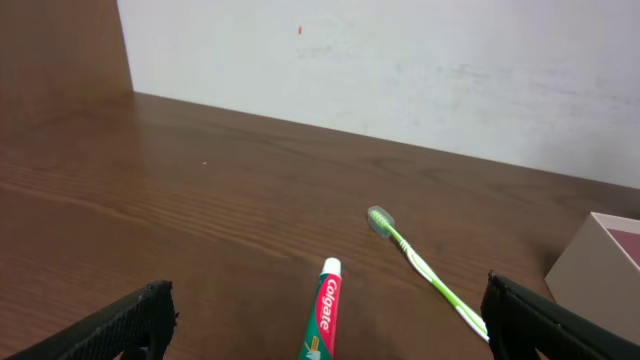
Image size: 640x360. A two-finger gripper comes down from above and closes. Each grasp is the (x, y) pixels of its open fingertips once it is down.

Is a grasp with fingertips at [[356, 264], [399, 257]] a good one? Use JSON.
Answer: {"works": false, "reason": "misses"}

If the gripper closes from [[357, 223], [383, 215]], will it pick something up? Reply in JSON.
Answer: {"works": false, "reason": "off_balance"}

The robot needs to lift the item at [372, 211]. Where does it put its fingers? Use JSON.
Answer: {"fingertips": [[387, 255], [414, 245]]}

